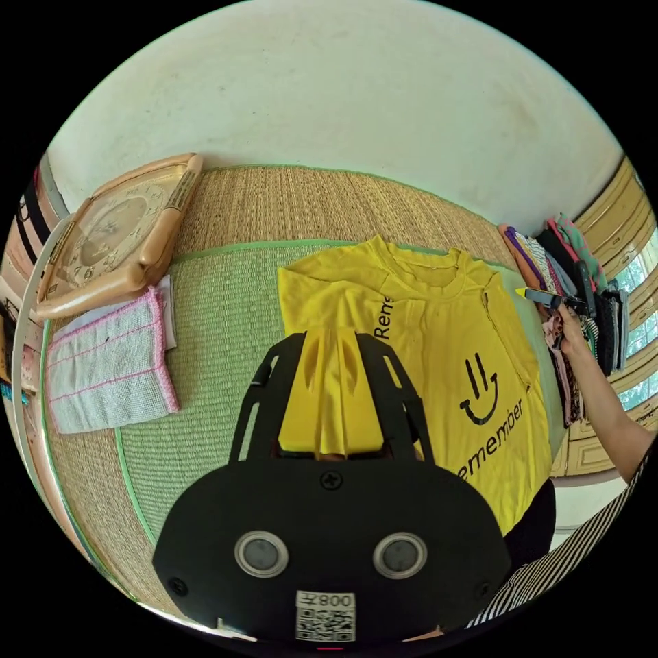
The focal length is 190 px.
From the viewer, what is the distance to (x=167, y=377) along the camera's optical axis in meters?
0.15

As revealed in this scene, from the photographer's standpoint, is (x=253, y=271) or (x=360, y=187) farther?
(x=360, y=187)

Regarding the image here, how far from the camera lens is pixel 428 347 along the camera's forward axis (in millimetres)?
248

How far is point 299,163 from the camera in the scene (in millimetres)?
325

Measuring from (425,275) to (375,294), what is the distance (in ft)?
0.38

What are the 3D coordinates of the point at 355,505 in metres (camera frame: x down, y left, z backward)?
(0.047, -0.007, -0.040)

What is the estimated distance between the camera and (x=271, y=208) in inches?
10.61

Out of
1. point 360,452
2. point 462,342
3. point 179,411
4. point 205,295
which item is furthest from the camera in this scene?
point 462,342

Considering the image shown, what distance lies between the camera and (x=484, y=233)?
1.548 feet

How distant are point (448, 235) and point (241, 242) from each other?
0.44 m

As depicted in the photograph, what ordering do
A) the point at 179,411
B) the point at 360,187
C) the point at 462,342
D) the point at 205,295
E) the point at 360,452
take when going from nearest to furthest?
the point at 360,452 < the point at 179,411 < the point at 205,295 < the point at 462,342 < the point at 360,187

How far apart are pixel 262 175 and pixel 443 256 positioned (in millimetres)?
398

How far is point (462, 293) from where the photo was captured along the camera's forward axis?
0.31 metres

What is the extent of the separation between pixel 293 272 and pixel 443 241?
1.136ft

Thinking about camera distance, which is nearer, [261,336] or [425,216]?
[261,336]

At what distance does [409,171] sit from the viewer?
0.37 metres

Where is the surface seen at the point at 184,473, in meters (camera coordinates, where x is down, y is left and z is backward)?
(0.146, 0.153, -0.136)

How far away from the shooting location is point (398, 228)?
0.33 meters

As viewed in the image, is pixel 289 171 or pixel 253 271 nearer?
pixel 253 271

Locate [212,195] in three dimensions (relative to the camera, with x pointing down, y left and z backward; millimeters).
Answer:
(-249, 212, -254)

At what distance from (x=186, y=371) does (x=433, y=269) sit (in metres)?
0.40

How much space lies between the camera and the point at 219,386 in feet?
0.58

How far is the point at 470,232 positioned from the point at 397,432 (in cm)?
62.7
